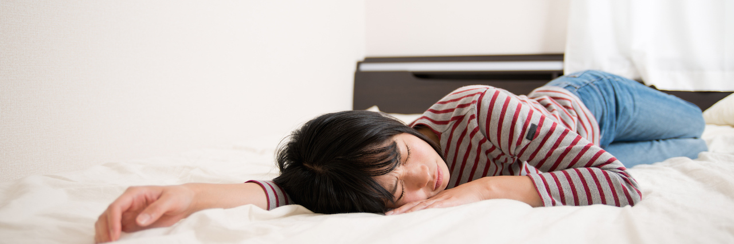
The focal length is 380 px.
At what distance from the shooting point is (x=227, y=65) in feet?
4.14

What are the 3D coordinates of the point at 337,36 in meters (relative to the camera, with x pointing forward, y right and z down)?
(2.06, -0.16, -0.46)

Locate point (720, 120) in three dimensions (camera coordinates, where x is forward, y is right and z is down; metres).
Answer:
(1.48, 1.37, -0.01)

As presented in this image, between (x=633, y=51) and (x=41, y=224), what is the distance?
2.16 meters

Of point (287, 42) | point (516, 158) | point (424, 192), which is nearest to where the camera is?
point (424, 192)

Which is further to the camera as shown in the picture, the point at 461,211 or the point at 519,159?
the point at 519,159

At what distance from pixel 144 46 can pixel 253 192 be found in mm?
565

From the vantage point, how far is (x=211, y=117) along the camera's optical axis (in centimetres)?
120

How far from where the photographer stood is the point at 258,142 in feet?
3.98

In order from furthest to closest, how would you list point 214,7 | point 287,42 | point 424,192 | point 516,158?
point 287,42, point 214,7, point 516,158, point 424,192

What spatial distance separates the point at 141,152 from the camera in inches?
37.9

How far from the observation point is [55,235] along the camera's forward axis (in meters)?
0.45

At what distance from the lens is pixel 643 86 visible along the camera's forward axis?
1.23m

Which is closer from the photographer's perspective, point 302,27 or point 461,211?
point 461,211

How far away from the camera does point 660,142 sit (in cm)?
115

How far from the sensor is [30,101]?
707mm

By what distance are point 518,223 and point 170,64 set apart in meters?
0.95

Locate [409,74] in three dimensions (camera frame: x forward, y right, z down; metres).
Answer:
(2.14, 0.24, -0.26)

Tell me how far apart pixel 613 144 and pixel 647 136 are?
0.30 feet

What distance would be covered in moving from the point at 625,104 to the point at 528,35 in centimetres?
107

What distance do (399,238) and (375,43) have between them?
2083mm

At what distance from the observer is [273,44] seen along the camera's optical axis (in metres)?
1.52
